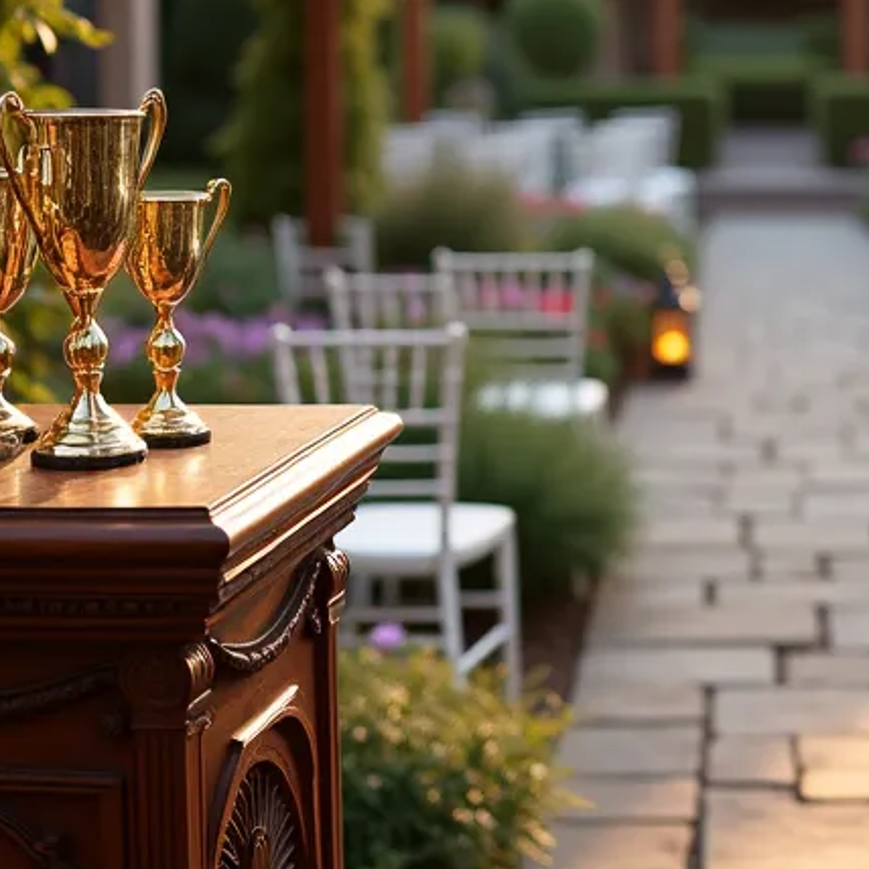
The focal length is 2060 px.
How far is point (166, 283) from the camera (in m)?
2.471
